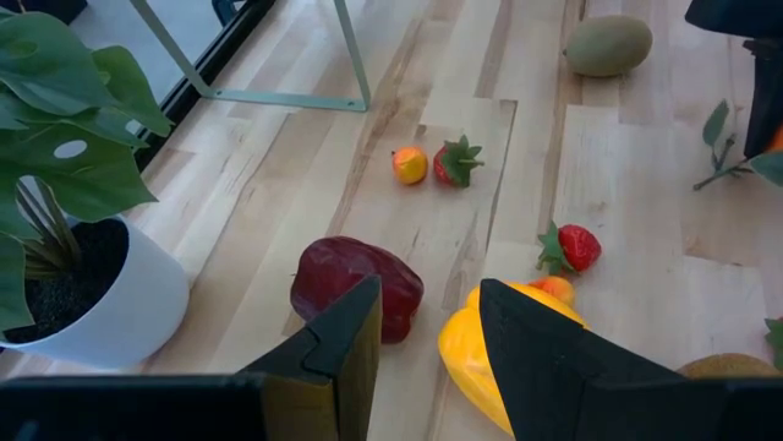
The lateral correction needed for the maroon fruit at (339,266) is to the left.
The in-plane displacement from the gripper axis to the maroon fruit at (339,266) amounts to 4.4 centimetres left and 5.1 centimetres down.
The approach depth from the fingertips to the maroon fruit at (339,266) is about 12.2 centimetres.
